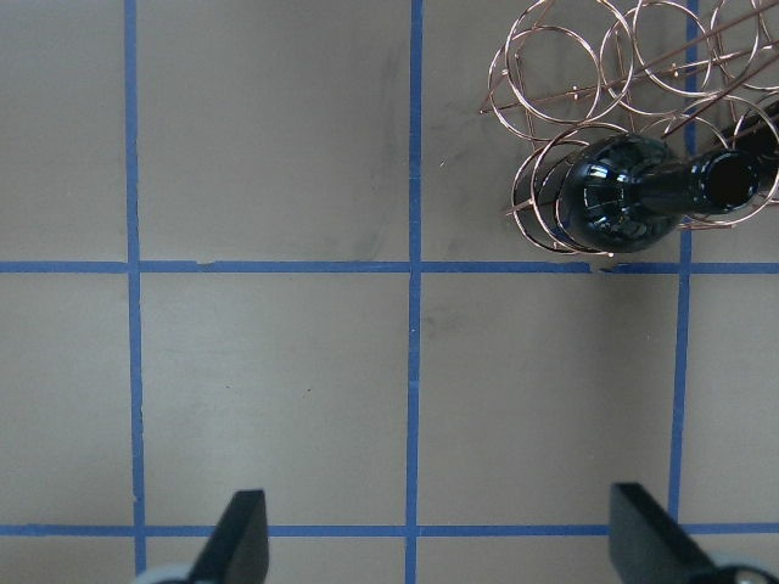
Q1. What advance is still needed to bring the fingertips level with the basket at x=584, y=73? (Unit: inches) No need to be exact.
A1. about 13 inches

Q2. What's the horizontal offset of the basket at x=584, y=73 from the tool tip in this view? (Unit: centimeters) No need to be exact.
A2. right 15 centimeters

